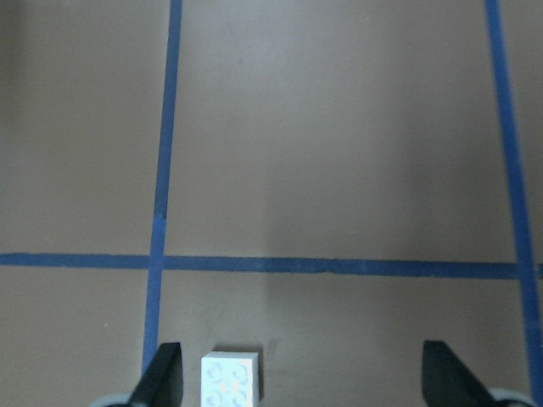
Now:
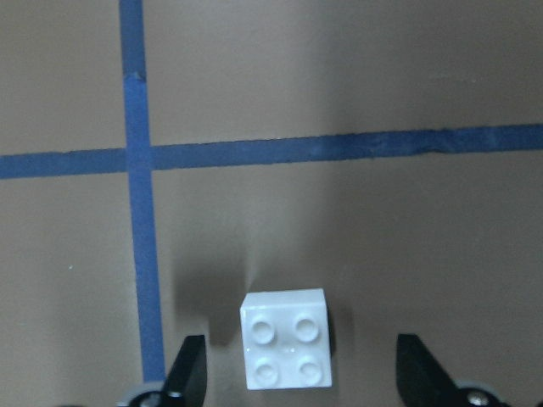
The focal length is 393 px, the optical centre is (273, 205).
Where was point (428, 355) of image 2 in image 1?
on the gripper
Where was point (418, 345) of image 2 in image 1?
on the gripper
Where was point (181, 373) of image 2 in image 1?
on the gripper
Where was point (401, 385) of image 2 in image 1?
on the gripper
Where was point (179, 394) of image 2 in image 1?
on the gripper
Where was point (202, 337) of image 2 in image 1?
on the gripper
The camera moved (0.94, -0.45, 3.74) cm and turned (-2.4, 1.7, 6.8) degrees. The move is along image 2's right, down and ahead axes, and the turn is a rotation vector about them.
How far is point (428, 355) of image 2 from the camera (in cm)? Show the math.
Match in image 1: it moves with the camera, so can't triangulate
Depth ≈ 13.0 cm
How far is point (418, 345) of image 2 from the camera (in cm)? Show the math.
Match in image 1: it moves with the camera, so can't triangulate
Depth ≈ 13.7 cm
